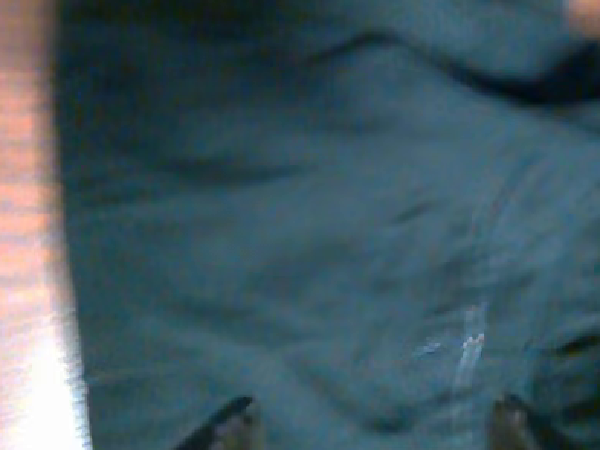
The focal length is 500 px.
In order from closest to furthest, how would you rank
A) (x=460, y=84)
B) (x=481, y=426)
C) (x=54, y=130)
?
(x=54, y=130) → (x=460, y=84) → (x=481, y=426)

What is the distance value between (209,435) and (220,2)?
179 mm

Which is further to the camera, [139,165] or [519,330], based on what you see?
[519,330]

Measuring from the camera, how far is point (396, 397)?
245 mm

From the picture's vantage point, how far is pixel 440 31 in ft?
0.76

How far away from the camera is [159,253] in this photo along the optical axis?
0.20 metres

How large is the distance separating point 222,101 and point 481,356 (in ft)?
0.60

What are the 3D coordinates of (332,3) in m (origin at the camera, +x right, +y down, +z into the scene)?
(0.015, -0.095, 0.217)

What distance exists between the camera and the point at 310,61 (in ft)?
0.71

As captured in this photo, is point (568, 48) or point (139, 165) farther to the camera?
point (568, 48)

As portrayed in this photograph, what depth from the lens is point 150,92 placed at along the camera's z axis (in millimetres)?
201

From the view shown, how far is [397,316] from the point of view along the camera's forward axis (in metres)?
0.24

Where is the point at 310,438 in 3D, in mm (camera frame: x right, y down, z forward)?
(5, 102, 233)

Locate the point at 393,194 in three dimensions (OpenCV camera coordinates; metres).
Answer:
(0.044, -0.014, 0.230)

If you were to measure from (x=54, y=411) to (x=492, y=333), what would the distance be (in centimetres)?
20.6

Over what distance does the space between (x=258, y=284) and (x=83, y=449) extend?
9.4 centimetres

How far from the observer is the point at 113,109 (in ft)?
0.65

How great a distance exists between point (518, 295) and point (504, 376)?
0.157 feet

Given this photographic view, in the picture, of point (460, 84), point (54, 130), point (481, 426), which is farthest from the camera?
point (481, 426)

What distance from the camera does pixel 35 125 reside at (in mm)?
195

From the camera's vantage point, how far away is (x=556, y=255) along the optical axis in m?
0.26

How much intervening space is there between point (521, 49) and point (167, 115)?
17.7 centimetres

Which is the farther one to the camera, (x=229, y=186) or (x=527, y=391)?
(x=527, y=391)
